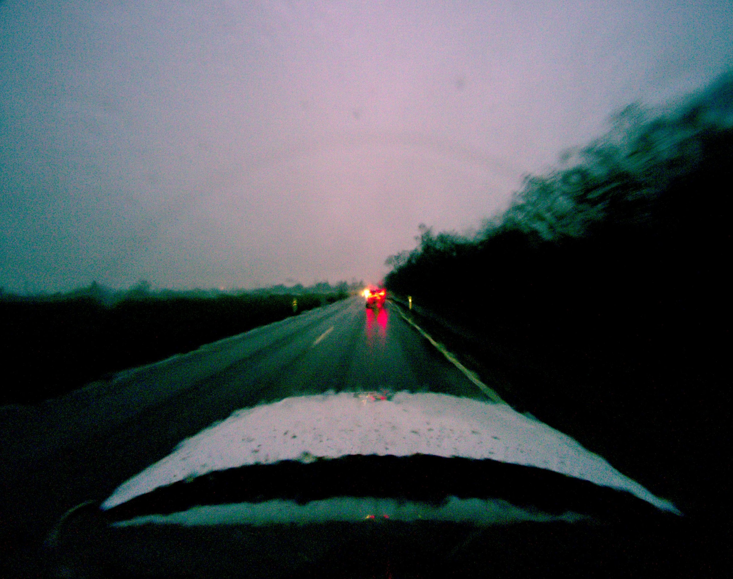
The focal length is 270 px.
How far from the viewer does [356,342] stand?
7927mm

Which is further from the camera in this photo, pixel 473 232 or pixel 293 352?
pixel 473 232

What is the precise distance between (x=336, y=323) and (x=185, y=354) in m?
5.31

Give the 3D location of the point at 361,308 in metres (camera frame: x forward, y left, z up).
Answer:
(23.87, 0.86, -1.79)

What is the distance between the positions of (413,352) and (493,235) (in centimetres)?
1464

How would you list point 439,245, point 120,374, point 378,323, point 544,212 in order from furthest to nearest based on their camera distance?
point 439,245 → point 378,323 → point 544,212 → point 120,374

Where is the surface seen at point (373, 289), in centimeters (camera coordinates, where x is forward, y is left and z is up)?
(2403, -21, -10)

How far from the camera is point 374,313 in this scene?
77.9 ft

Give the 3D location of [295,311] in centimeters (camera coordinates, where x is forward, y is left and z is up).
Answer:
(2077, 576, -173)

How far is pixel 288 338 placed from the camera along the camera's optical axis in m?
8.96

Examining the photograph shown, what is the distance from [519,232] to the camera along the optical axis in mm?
13059

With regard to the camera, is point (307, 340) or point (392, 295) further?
point (392, 295)

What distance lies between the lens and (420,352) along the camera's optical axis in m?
6.43

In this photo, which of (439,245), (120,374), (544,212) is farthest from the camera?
(439,245)

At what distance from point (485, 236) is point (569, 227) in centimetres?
668

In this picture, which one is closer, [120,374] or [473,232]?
[120,374]

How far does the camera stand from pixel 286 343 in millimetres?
8067

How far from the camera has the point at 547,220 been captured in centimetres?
1217

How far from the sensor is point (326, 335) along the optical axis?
9473mm

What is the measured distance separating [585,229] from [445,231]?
23237mm

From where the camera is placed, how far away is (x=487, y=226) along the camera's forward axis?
66.0 feet

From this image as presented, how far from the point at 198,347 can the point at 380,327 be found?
1663 cm

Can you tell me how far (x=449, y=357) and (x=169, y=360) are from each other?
6.83m
